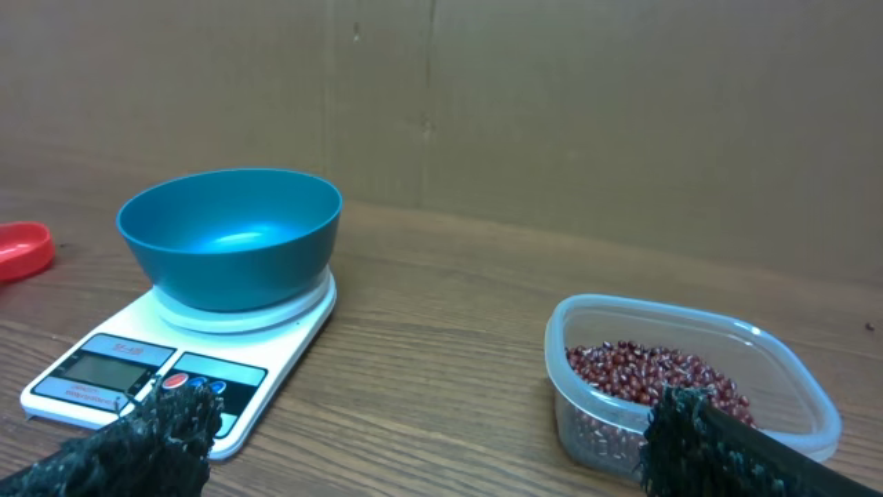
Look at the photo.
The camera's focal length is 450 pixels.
<question>To be placed on the white scale seen at x=228, y=351, does the blue bowl seen at x=228, y=229 have to go down or up in the frame?</question>
<answer>down</answer>
<question>Which lateral direction should the end effector move to get clear of the white scale seen at x=228, y=351?</question>
<answer>right</answer>
<question>Is the blue bowl seen at x=228, y=229 positioned to the right of the end effector?</question>
<answer>no</answer>
